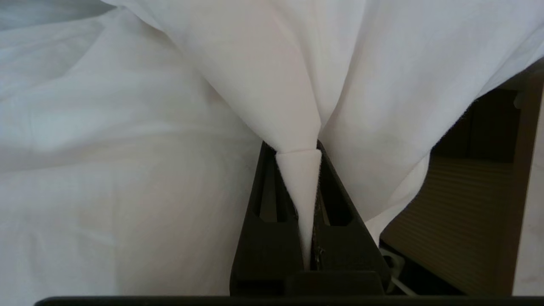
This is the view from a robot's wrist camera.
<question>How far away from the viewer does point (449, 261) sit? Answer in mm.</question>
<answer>538mm</answer>
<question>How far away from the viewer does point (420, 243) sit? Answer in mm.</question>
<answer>619mm</answer>
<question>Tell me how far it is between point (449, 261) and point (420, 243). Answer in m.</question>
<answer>0.083m</answer>
